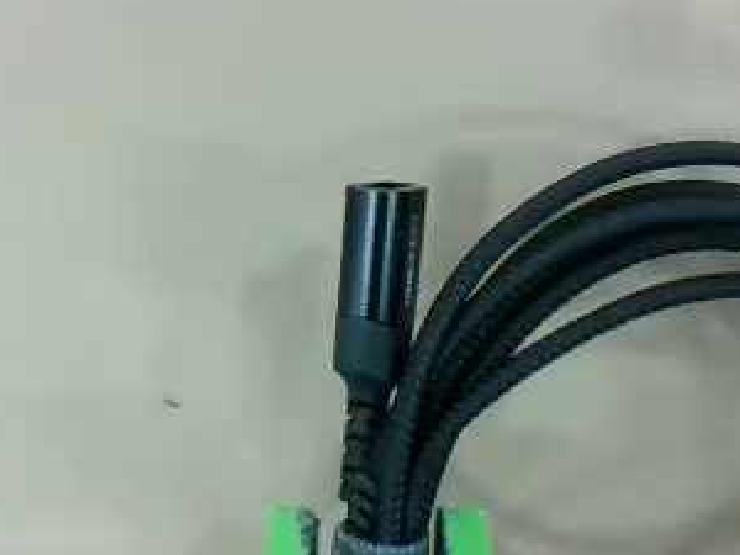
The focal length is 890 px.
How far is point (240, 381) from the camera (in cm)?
18.2
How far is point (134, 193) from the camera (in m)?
0.176
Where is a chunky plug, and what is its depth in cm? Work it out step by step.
Pixel: (381, 265)
Edge pixels: (370, 408), (386, 184)
Apparent size = √((386 − 370)² + (408 − 184)²) = 225 px
Real size ≈ 3.3 cm
Depth = focal length × real size / apparent size = 890 × 3.3 / 225 = 13.1 cm
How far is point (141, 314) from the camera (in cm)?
18.0
